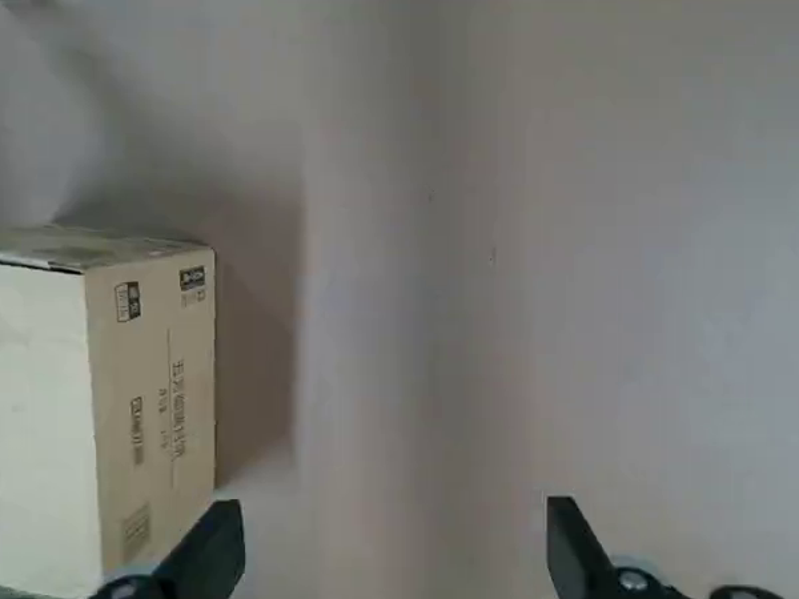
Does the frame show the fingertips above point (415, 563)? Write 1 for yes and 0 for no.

1

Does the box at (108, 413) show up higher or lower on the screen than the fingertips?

higher

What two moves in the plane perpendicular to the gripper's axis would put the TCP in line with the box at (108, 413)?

left: 0.290 meters and down: 0.069 meters

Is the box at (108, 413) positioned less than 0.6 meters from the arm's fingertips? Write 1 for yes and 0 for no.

1

